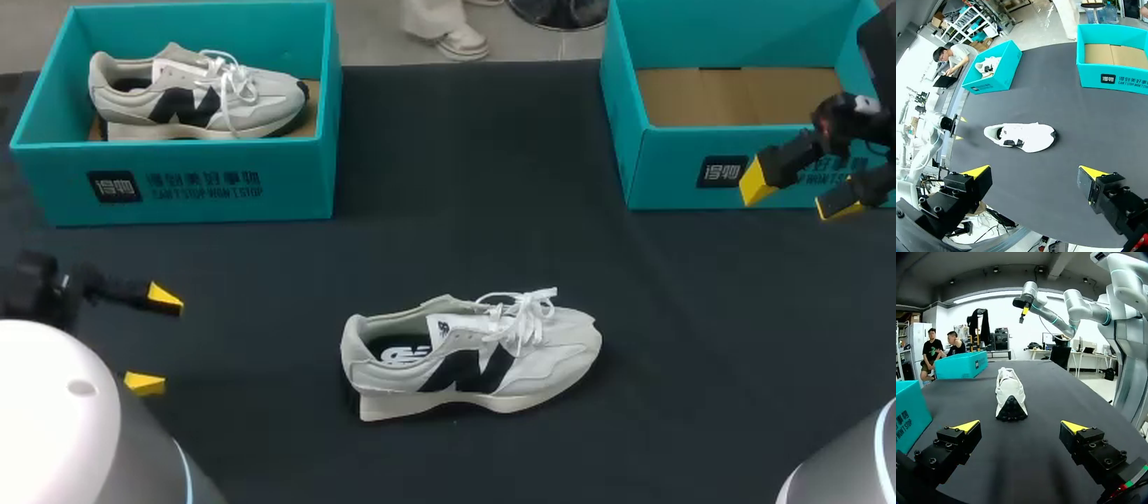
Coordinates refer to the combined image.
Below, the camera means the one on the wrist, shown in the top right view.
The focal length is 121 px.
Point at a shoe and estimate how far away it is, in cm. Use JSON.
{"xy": [1022, 136], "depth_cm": 48.2}
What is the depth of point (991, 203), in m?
0.504
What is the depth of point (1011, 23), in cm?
257.3
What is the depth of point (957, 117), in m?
0.579
